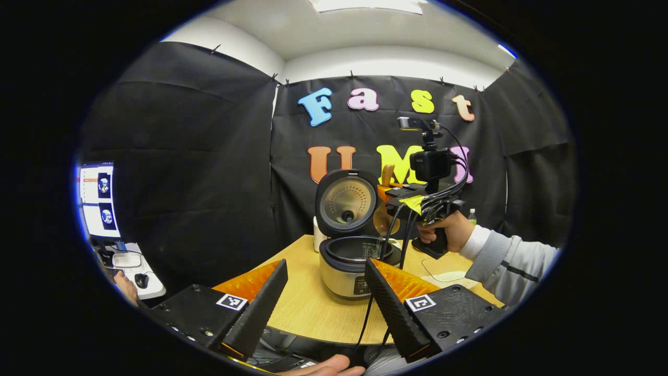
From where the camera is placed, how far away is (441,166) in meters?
0.24

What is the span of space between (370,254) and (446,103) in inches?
54.42

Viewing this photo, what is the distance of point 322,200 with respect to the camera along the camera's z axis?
518 mm

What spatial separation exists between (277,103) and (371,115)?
0.74 meters

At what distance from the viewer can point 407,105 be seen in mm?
1008

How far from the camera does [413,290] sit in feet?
0.28

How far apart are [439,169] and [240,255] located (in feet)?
3.56

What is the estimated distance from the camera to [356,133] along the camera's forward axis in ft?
3.61

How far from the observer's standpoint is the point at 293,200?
1.12 m

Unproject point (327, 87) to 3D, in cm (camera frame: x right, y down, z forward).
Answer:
(-3.8, -92.6, 108.3)

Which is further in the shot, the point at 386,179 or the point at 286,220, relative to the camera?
the point at 286,220

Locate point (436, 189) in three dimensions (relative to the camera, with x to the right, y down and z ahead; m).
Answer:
(0.185, -0.003, 0.257)

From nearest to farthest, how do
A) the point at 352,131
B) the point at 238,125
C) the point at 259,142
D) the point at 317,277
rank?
the point at 317,277 → the point at 238,125 → the point at 259,142 → the point at 352,131

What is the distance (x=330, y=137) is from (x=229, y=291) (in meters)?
1.16

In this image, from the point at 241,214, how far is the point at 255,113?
0.78 metres

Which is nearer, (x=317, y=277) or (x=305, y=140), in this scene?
(x=317, y=277)

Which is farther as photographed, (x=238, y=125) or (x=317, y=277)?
(x=238, y=125)

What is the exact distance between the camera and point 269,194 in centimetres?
108.3

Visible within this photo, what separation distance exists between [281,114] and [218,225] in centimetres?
99.0

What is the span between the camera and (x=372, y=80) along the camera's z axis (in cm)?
102.3

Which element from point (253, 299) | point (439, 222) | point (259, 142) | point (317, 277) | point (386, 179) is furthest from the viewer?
point (259, 142)

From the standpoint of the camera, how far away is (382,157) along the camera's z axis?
1086mm

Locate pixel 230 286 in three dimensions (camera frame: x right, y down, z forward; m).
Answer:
(-0.072, 0.077, 0.081)
